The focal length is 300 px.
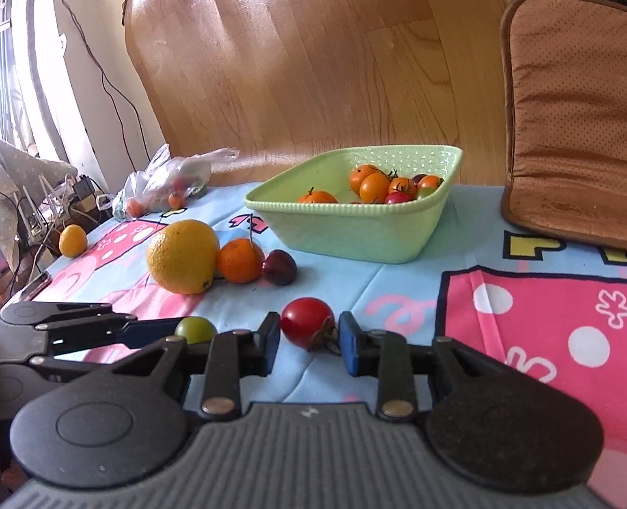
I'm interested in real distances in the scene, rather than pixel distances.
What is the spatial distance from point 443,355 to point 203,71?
23.88 inches

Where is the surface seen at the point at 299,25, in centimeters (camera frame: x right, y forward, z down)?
(-1.7, 32.7, -31.2)

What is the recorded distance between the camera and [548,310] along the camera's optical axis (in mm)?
137

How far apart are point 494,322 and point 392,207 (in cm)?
9.1

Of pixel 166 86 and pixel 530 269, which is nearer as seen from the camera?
pixel 530 269

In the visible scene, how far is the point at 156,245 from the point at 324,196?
0.153 metres

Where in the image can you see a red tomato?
(308, 322)

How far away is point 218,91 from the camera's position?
0.492 metres

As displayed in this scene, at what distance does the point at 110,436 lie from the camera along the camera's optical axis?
0.040 metres

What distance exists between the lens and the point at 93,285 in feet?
1.066

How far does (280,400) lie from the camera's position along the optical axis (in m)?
0.142

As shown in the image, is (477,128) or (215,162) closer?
(477,128)

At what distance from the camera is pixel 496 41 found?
0.744 ft

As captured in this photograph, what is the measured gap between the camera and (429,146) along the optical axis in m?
0.294

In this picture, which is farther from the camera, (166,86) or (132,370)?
(166,86)

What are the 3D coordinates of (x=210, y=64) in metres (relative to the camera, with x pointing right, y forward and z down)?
(-0.189, 0.457, -0.350)

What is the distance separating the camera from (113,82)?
2.014 ft

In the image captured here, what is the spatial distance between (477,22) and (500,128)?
13.3cm
